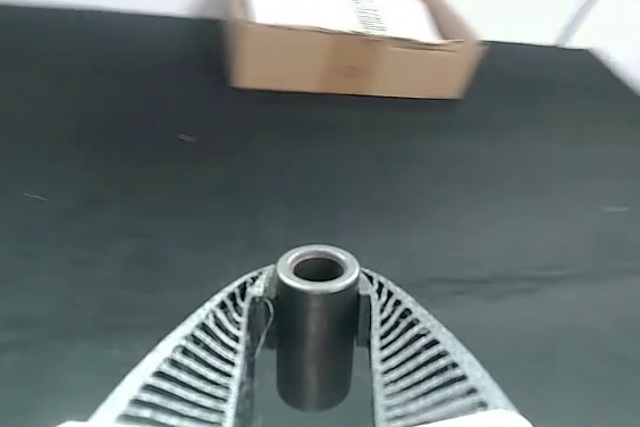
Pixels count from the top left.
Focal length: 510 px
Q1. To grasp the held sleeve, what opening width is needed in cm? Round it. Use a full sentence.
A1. Measured across, the held sleeve comes to 2 cm.

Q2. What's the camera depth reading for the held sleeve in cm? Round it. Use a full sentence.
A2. Looking through the camera, the held sleeve is about 12 cm away.

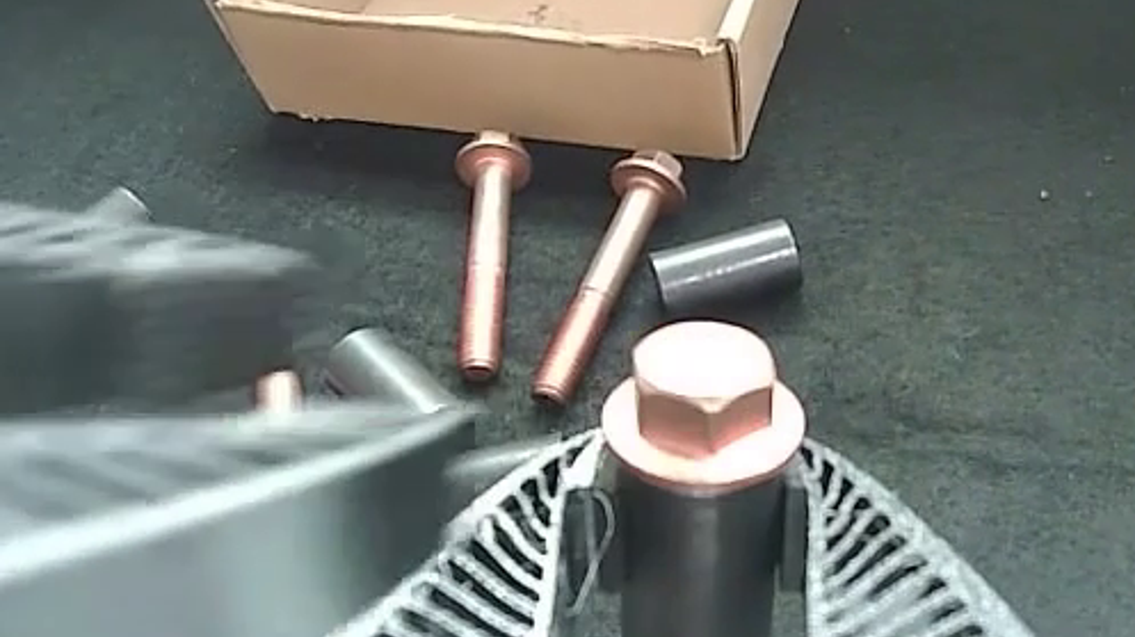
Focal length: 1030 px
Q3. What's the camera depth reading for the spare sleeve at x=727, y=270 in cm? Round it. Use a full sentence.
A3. Looking through the camera, the spare sleeve at x=727, y=270 is about 26 cm away.

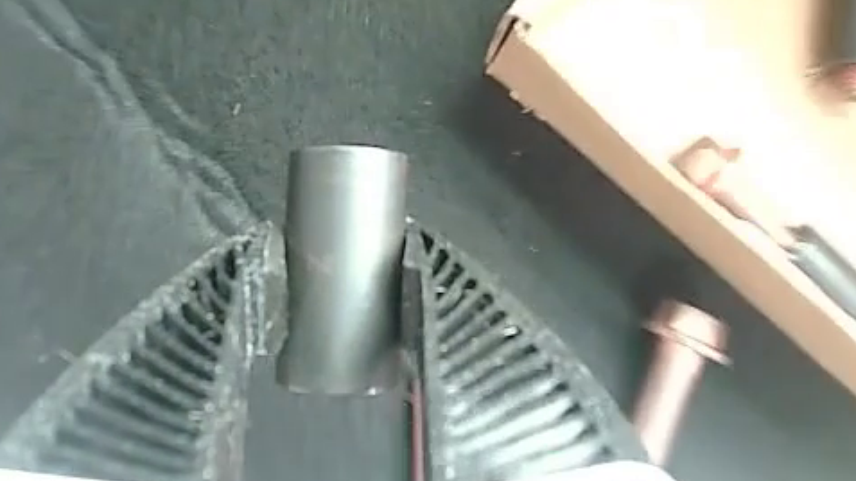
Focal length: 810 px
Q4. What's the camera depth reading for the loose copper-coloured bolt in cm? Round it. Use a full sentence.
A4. Looking through the camera, the loose copper-coloured bolt is about 21 cm away.

